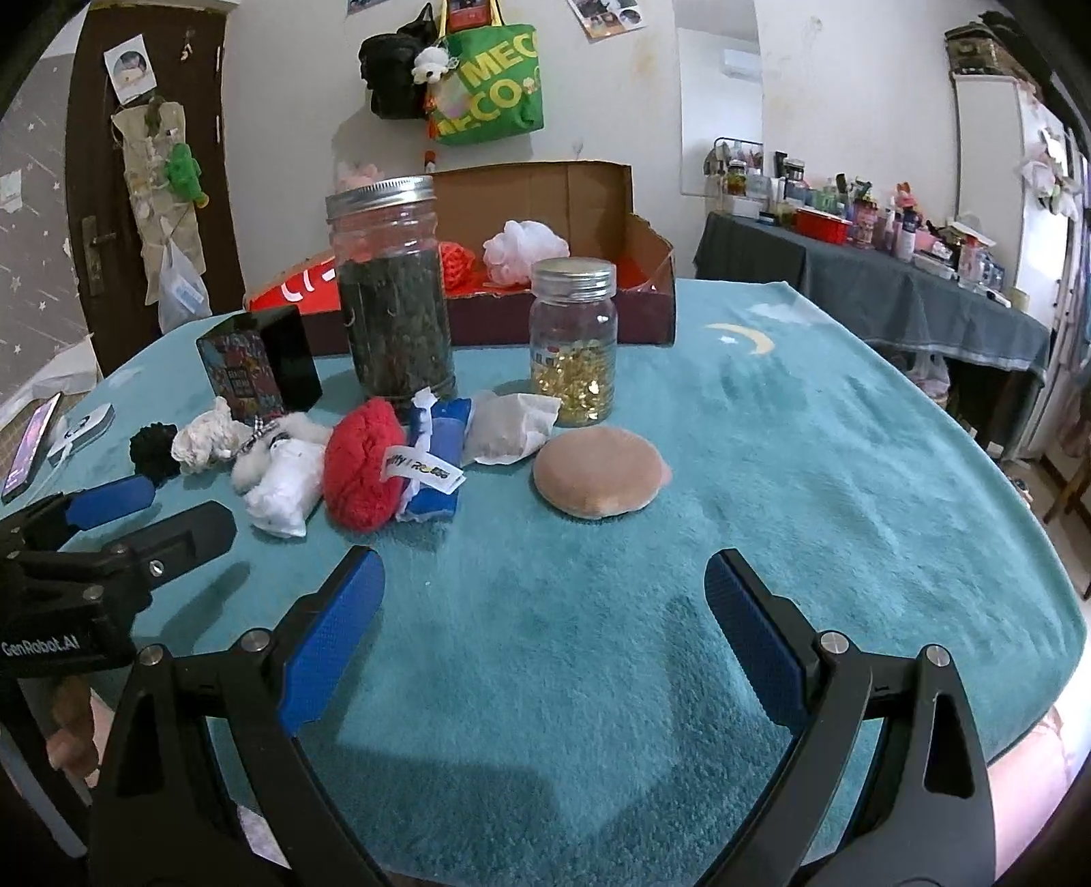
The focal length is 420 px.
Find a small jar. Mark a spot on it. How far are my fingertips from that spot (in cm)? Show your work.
Where the fingertips would meet: at (545, 551), depth ≈ 12.9 cm
Small jar: at (573, 315), depth ≈ 18.7 cm
Ahead = object depth − fingertip depth = 18.7 − 12.9 = 5.8 cm
Right of the fingertips ≈ 1.3 cm
Down from the fingertips ≈ -9.1 cm
Total distance = √(ahead² + right² + down²) = √(5.8² + 1.3² + (-9.1)²) = 10.9 cm
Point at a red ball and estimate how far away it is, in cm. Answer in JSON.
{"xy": [361, 503], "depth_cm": 14.0}
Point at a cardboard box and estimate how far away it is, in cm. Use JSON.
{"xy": [585, 198], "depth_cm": 45.4}
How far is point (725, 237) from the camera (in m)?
1.03
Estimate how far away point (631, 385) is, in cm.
24.6
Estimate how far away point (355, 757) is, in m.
0.08
